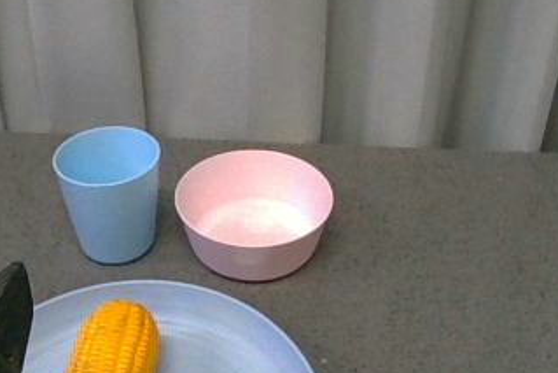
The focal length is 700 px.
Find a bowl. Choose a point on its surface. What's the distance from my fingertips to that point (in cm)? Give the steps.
Where the fingertips would meet: at (300, 280), depth ≈ 10.0 cm
Bowl: at (254, 207), depth ≈ 58.2 cm
Forward = object depth − fingertip depth = 58.2 − 10.0 = 48.2 cm
Right of the fingertips ≈ -0.1 cm
Down from the fingertips ≈ 4.7 cm
Distance = √(forward² + right² + down²) = √(48.2² + (-0.1)² + 4.7²) = 48.4 cm
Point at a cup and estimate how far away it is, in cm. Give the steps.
Position in the image: (107, 167)
Opposite edges: (106, 126), (106, 263)
Size in pixels = 263 − 126 = 137 px
Real size ≈ 10.4 cm
Depth = focal length × real size ÷ size in pixels = 700 × 10.4 ÷ 137 = 53.1 cm
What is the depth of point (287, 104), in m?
0.665
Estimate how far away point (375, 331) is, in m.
0.471
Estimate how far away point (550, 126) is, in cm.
69.8
